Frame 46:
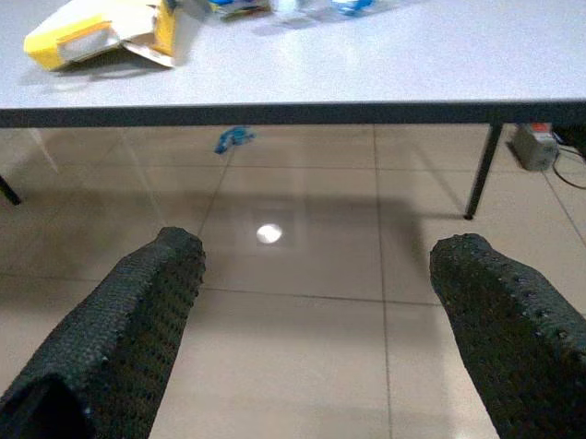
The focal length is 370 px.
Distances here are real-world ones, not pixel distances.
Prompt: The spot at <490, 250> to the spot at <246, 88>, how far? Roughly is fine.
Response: 218 mm.

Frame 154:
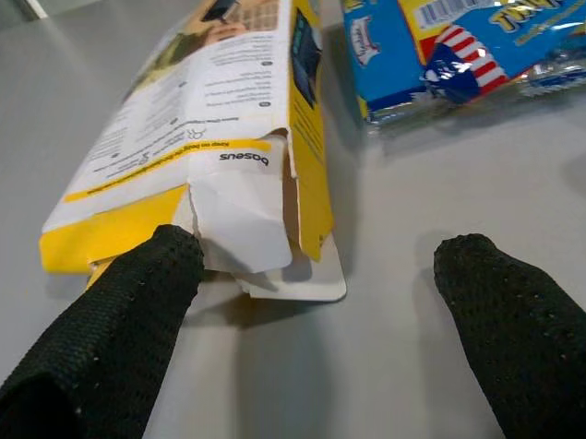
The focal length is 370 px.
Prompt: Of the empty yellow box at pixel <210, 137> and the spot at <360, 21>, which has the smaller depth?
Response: The empty yellow box at pixel <210, 137>.

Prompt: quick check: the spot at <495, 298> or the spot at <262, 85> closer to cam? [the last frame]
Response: The spot at <495, 298>.

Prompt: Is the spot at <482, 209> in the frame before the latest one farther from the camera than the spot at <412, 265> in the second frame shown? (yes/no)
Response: Yes.

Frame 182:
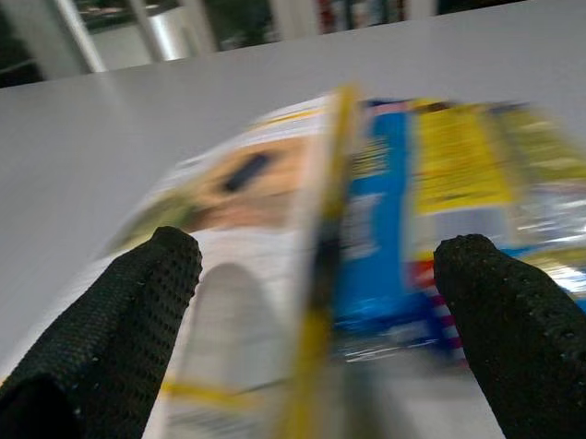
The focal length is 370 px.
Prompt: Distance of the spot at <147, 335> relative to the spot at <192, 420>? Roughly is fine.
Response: 42 mm.

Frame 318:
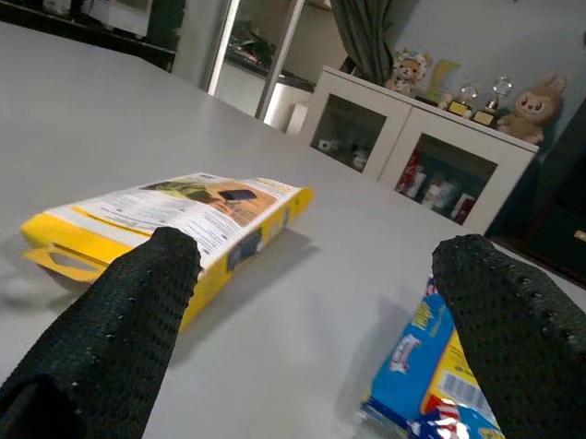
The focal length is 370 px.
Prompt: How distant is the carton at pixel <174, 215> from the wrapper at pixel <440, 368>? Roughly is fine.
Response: 178 mm.

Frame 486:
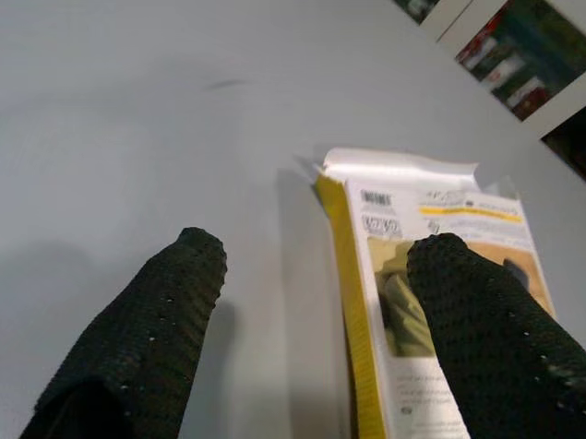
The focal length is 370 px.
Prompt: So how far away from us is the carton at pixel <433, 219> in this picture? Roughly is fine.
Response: 191 mm.

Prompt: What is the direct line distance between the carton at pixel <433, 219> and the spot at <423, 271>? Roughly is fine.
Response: 103 mm.

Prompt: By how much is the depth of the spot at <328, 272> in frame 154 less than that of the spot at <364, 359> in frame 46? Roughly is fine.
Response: 723 mm.

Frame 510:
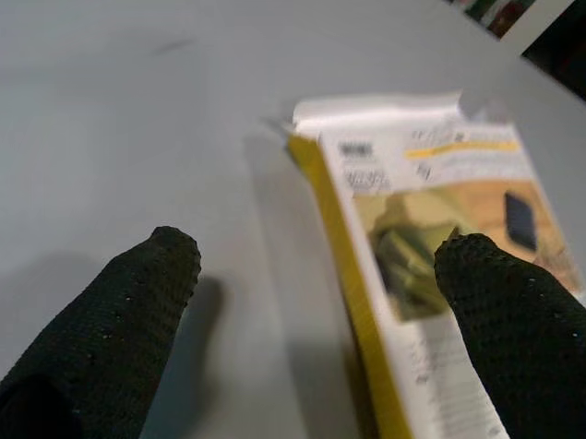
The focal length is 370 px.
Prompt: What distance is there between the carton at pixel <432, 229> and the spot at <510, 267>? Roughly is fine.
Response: 69 mm.

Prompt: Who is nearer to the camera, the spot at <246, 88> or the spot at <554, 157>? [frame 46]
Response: The spot at <246, 88>.

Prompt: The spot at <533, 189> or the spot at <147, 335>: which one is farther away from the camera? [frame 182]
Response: The spot at <533, 189>.

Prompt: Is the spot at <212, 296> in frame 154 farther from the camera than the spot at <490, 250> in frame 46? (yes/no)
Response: Yes.

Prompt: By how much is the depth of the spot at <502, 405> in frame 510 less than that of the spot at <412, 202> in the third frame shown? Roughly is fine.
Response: 82 mm.

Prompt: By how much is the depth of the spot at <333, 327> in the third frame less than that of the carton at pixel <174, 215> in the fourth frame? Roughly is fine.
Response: 109 mm.

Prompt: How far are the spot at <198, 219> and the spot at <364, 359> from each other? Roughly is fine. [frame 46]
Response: 665 mm.

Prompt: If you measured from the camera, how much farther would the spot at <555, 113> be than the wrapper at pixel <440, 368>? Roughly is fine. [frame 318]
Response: 938 mm.

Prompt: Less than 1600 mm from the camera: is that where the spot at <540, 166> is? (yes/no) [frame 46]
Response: Yes.

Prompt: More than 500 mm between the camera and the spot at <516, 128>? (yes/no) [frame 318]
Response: Yes.

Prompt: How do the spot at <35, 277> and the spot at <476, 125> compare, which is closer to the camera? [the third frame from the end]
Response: The spot at <35, 277>.

